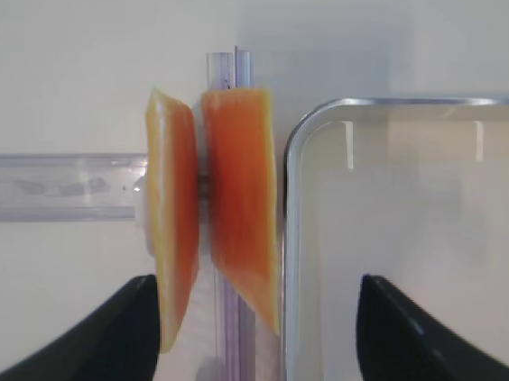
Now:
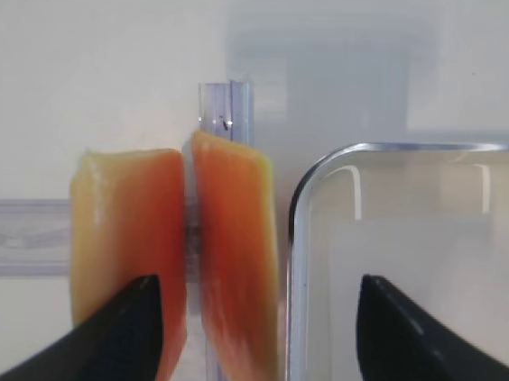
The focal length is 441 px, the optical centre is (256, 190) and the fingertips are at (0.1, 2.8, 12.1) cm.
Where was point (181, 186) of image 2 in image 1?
[194, 140]
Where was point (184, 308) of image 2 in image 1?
[197, 245]
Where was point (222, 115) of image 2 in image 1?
[226, 79]
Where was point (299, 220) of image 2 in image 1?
[291, 169]
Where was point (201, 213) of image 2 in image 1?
[211, 160]
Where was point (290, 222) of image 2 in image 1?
[284, 169]
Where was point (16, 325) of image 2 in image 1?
[53, 264]
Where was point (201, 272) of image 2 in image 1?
[211, 213]
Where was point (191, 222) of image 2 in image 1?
[201, 171]
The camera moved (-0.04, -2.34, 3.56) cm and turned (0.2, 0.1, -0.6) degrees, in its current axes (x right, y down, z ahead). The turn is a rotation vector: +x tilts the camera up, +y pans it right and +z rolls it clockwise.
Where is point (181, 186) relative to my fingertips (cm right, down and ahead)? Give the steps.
In image 1: (194, 140)
Lens distortion: small
Corrected for the turn = (194, 140) rotated by (-0.2, -0.1, 0.6) degrees = (194, 141)
Shift in y = 141 - 186 = -45 px
Pixels from centre = 141 - 190 = -49 px
Depth = (focal length · move down - pixels from centre · move ahead) / shift = (441 · (-2.34) - (-49) · 3.56) / (-45) = (-1031.94 - (-174.44)) / (-45) = -857.5 / (-45) = 19.1 cm
Right of the camera = (x - centre x) · depth / focal length = (181 - 256) · 19.1 / 441 = -3.2 cm
Down from the camera = (y - centre y) · depth / focal length = (186 - 190) · 19.1 / 441 = -0.2 cm
Offset = (right, down, depth) - fingertips = (-3.2, -0.2, 19.1) - (0.1, 2.8, 12.1) = (-3.3, -3.0, 7.0) cm
Between the fingers? no
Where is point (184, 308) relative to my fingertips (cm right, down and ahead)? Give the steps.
In image 1: (197, 245)
Lens distortion: small
Corrected for the turn = (197, 245) rotated by (-0.2, -0.1, 0.6) degrees = (196, 246)
Shift in y = 246 - 308 = -62 px
Pixels from centre = 246 - 190 = 56 px
Depth = (focal length · move down - pixels from centre · move ahead) / shift = (441 · (-2.34) - 56 · 3.56) / (-62) = (-1031.94 - 199.36) / (-62) = -1231.3 / (-62) = 19.9 cm
Right of the camera = (x - centre x) · depth / focal length = (184 - 256) · 19.9 / 441 = -3.2 cm
Down from the camera = (y - centre y) · depth / focal length = (308 - 190) · 19.9 / 441 = 5.3 cm
Offset = (right, down, depth) - fingertips = (-3.2, 5.3, 19.9) - (0.1, 2.8, 12.1) = (-3.3, 2.5, 7.8) cm
Between the fingers? no
